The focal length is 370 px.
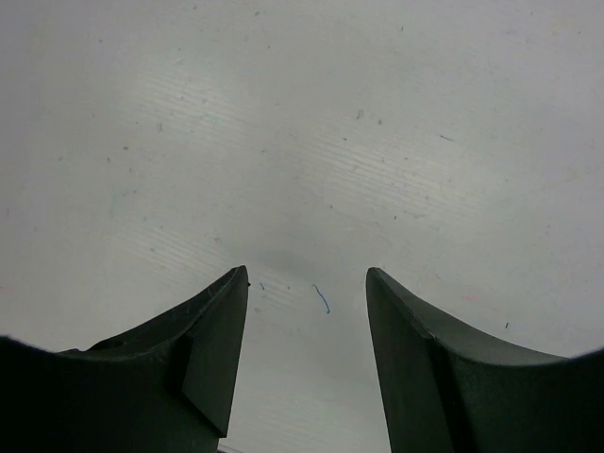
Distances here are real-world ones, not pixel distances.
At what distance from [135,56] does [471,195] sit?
0.854ft

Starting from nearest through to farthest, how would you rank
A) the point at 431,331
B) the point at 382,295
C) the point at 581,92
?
the point at 431,331, the point at 382,295, the point at 581,92

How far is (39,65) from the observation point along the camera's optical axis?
267mm

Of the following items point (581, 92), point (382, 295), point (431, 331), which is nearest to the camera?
point (431, 331)

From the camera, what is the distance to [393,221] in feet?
0.872

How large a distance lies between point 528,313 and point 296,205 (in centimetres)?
18.5

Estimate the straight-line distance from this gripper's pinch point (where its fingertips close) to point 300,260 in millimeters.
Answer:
121

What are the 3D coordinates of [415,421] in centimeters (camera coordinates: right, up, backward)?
(2.4, -4.2, -8.2)

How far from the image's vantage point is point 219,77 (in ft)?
0.863

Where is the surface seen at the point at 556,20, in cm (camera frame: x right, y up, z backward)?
(17.0, 14.6, -25.2)

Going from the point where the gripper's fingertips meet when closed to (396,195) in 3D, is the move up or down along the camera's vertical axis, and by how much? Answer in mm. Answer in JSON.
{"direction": "up", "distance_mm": 44}

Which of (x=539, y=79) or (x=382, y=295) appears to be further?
(x=539, y=79)

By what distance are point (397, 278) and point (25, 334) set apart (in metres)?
0.285

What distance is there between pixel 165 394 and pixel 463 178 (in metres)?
0.247

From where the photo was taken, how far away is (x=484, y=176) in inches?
10.29

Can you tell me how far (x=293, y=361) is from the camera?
27.6 centimetres

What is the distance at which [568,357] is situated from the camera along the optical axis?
26.8 centimetres

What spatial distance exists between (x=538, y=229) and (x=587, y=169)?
0.176 feet

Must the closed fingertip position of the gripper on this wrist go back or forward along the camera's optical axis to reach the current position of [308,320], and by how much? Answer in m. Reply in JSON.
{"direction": "forward", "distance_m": 0.124}

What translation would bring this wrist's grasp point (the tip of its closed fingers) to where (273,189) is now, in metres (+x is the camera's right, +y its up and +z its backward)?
(-0.025, 0.049, -0.118)

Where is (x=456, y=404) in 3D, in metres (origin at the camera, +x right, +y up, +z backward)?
(0.024, -0.028, -0.060)

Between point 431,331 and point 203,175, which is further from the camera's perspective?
point 203,175

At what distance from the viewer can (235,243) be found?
0.889 ft

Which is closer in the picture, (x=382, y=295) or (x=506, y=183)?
(x=382, y=295)

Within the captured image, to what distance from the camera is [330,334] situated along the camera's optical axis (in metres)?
0.273

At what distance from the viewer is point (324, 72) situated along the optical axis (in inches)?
10.24

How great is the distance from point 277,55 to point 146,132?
109 millimetres
